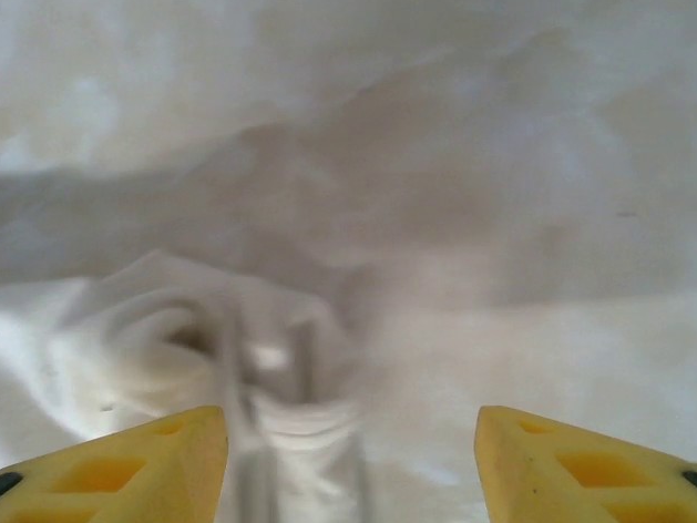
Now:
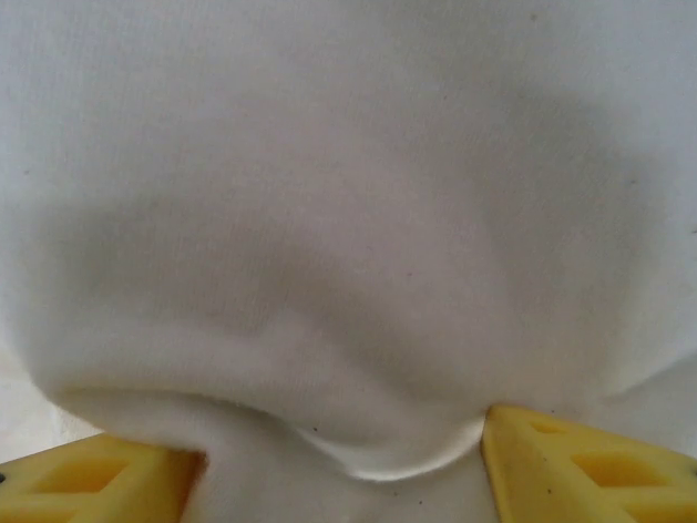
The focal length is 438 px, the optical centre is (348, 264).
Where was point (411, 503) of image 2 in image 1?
out of view
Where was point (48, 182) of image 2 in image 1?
out of view
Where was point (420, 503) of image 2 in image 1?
out of view
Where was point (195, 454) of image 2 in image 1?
on the gripper
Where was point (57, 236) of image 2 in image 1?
out of view
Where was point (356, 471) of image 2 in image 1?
out of view
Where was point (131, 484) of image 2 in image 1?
on the gripper
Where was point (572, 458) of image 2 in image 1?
on the gripper
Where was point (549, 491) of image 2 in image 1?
on the gripper
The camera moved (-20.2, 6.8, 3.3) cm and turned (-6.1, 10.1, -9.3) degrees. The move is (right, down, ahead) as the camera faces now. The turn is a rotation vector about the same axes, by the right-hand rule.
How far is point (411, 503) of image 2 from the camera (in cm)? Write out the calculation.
Match in image 1: out of view, so can't triangulate
Depth ≈ 9.1 cm
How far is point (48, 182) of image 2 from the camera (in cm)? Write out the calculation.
Match in image 1: out of view, so can't triangulate
Depth ≈ 7.2 cm
